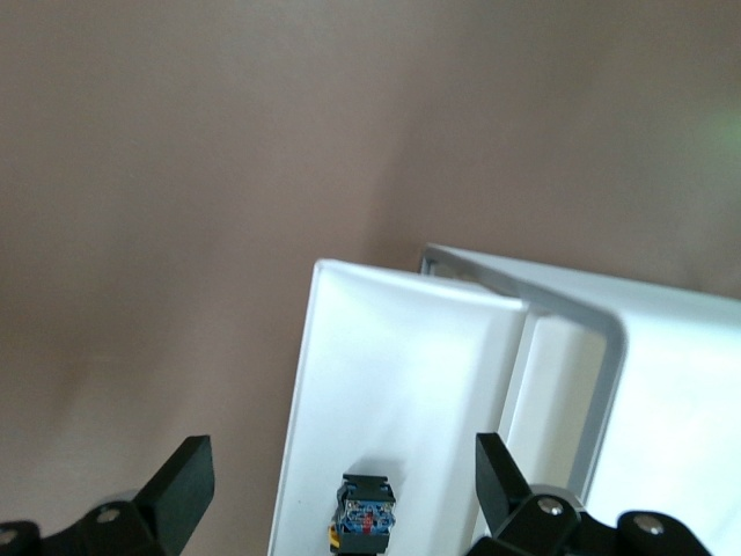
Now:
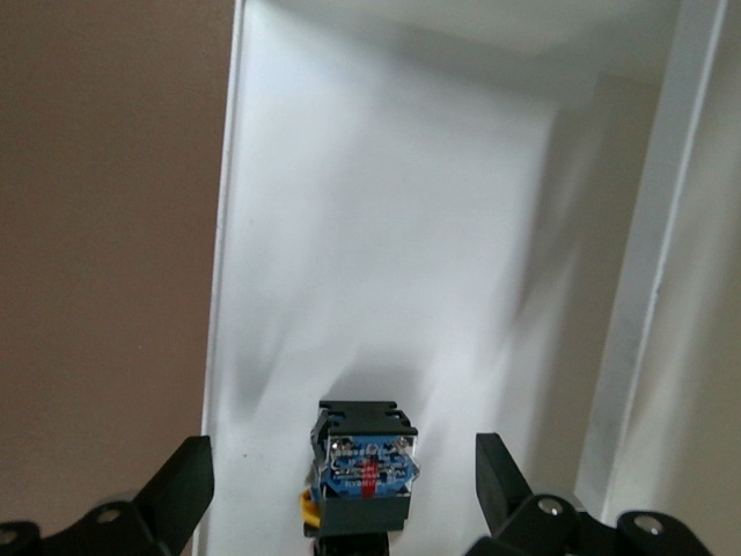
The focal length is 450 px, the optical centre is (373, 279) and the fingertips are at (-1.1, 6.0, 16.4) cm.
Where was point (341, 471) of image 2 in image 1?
[352, 518]
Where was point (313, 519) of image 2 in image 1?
[335, 543]
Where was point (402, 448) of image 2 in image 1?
[386, 509]
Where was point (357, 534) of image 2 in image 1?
[359, 553]
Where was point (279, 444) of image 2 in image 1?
[319, 496]
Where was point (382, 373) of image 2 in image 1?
[381, 460]
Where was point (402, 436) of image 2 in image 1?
[387, 502]
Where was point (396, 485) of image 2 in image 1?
[382, 529]
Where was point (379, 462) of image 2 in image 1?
[373, 515]
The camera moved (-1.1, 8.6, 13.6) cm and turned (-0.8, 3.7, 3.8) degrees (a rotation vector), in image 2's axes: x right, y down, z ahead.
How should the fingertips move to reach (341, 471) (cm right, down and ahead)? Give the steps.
In image 1: (352, 518)
Lens distortion: small
Corrected for the turn = (352, 518) rotated by (0.8, -3.7, -3.8) degrees = (339, 513)
Shift in y = 513 − 471 = 42 px
Pixels from centre = 513 − 279 = 234 px
Depth = (focal length × move down − pixels from centre × move ahead) / shift = (450 × 8.6 − 234 × 13.6) / 42 = (3870 − 3182.4) / 42 = 687.6 / 42 = 16.4 cm
Right of the camera = (x − centre x) × depth / focal length = (341 − 373) × 16.4 / 450 = -1.2 cm
Down from the camera = (y − centre y) × depth / focal length = (471 − 279) × 16.4 / 450 = 7.0 cm
Offset = (right, down, depth) − fingertips = (-1.2, 7.0, 16.4) − (-1.1, 6.0, 16.4) = (-0.1, 1.0, 0.0) cm
Between the fingers? maybe
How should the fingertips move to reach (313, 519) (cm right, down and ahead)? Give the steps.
In image 1: (335, 543)
Lens distortion: small, but the parallax is too slight for a reliable depth
Depth ≈ 16.3 cm
Right of the camera = (x − centre x) × depth / focal length = (313 − 373) × 16.3 / 450 = -2.2 cm
Down from the camera = (y − centre y) × depth / focal length = (519 − 279) × 16.3 / 450 = 8.7 cm
Offset = (right, down, depth) − fingertips = (-2.2, 8.7, 16.3) − (-1.1, 6.0, 16.4) = (-1.1, 2.7, -0.1) cm
Between the fingers? no
